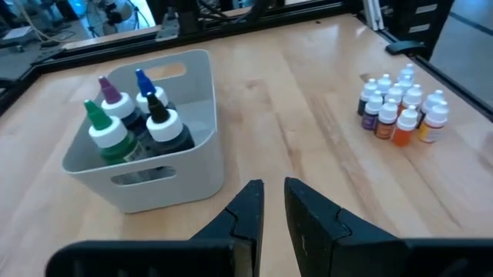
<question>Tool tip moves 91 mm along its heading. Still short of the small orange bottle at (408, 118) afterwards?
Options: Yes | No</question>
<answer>Yes</answer>
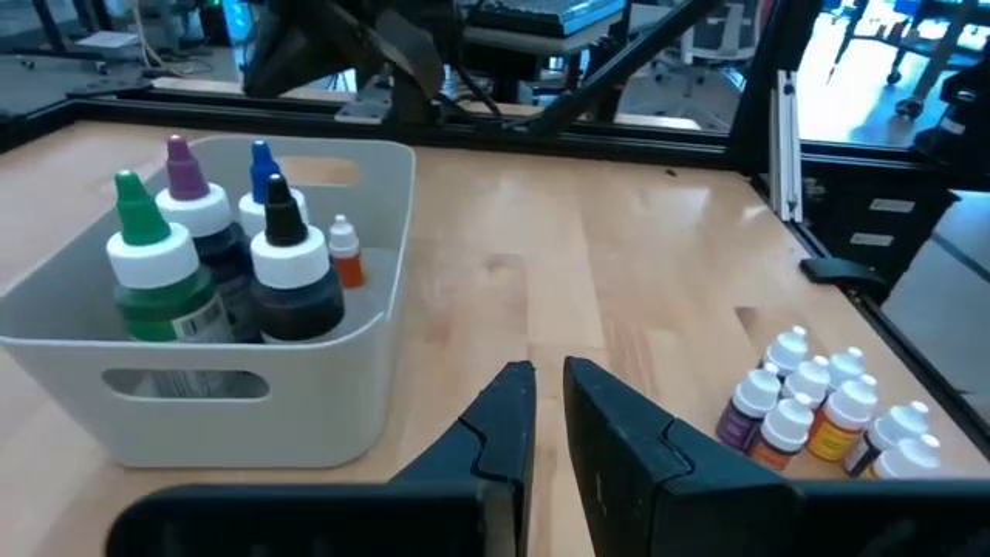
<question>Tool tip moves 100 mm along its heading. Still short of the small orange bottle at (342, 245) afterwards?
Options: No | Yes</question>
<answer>Yes</answer>
